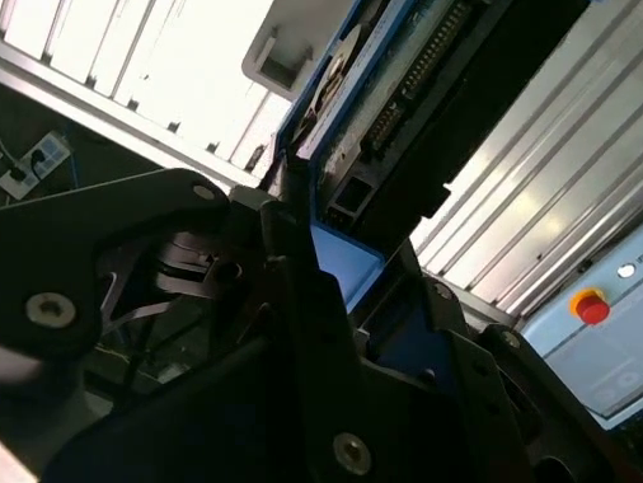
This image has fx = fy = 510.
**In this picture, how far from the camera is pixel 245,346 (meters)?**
The distance from the camera to pixel 245,346 is 0.086 m.

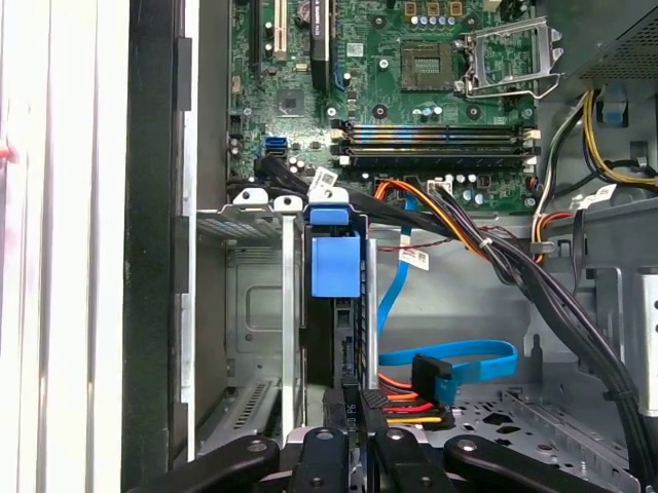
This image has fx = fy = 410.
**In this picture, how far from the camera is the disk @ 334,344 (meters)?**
The distance from the camera to the disk @ 334,344 is 0.183 m.

